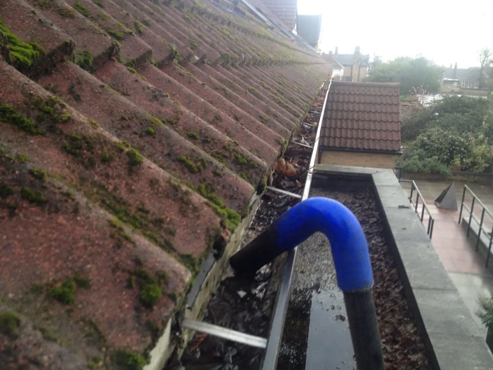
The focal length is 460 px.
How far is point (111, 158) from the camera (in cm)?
61.8
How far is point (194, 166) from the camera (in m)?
0.677
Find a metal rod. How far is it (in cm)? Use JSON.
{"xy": [225, 333], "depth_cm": 64.5}
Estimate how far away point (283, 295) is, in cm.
73.3
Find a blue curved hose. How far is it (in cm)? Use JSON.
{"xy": [302, 230], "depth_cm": 75.5}
